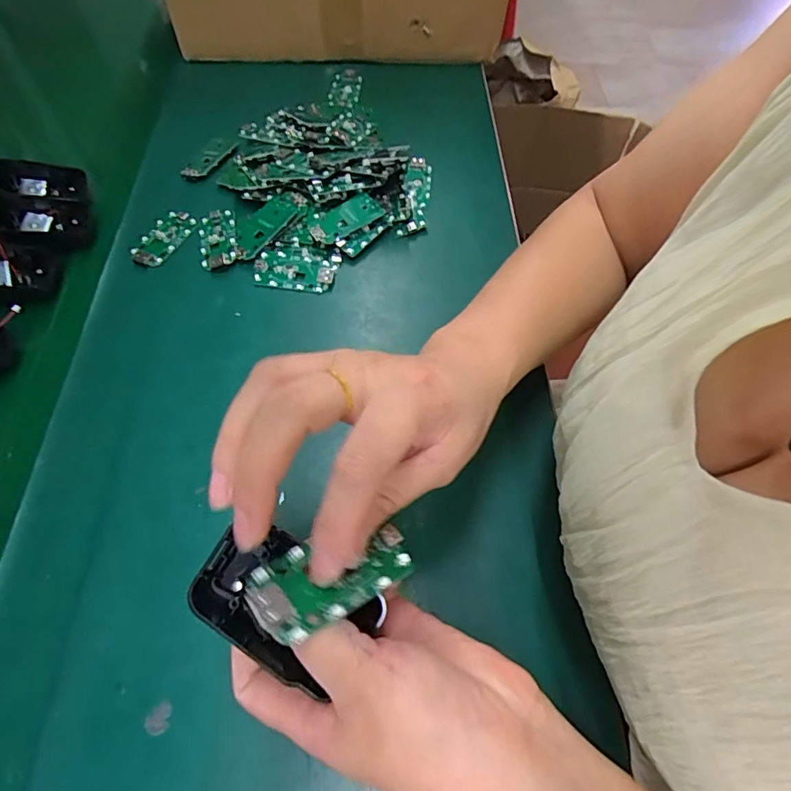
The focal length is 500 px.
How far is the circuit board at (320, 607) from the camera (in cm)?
18.6
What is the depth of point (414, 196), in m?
0.453
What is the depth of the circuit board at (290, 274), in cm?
40.7
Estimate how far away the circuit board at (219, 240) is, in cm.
42.1
